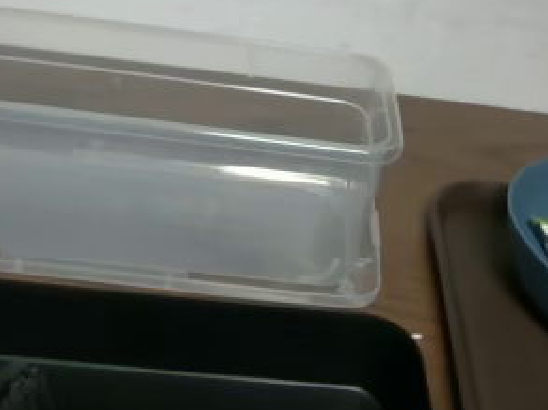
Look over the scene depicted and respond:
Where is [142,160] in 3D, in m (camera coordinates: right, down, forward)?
(-0.068, -0.023, 0.322)

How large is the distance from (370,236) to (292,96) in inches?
4.30

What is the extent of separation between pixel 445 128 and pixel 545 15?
14.5cm

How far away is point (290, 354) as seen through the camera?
30.1cm

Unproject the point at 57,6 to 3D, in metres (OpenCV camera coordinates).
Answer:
(-0.206, -0.191, 0.591)

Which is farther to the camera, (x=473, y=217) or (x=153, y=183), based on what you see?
(x=473, y=217)

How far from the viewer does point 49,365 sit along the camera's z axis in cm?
30.4

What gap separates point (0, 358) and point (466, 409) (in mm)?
224

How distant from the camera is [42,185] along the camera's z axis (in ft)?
1.10

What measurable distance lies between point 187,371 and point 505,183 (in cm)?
28.5

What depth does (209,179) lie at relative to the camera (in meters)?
0.33

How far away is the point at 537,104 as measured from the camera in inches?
23.74

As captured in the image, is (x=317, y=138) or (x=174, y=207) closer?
(x=174, y=207)

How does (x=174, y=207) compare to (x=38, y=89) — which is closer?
(x=174, y=207)

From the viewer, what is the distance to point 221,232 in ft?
1.13

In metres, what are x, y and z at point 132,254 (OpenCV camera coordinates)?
(-0.080, 0.028, 0.361)

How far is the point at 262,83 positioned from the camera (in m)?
0.42

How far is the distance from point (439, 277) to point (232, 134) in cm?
15.8

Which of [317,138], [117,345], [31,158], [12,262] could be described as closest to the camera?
[117,345]

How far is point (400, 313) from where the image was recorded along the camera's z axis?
352mm

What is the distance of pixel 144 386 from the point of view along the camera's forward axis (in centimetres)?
29.8

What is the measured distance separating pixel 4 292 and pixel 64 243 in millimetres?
71

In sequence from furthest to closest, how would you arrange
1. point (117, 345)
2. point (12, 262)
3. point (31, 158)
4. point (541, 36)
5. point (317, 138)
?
point (541, 36) > point (317, 138) > point (12, 262) > point (31, 158) > point (117, 345)
